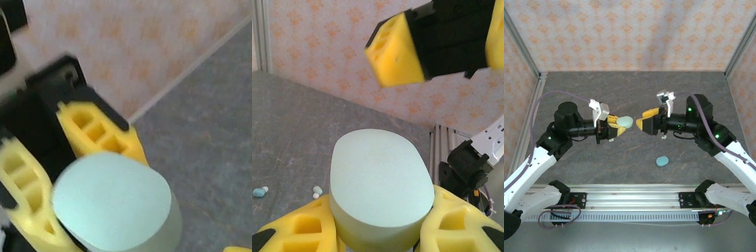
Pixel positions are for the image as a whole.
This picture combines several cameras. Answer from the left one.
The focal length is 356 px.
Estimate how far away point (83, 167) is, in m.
0.161
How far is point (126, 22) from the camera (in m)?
0.751
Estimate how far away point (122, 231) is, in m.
0.132
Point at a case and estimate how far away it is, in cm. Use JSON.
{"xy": [115, 208], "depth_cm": 13.9}
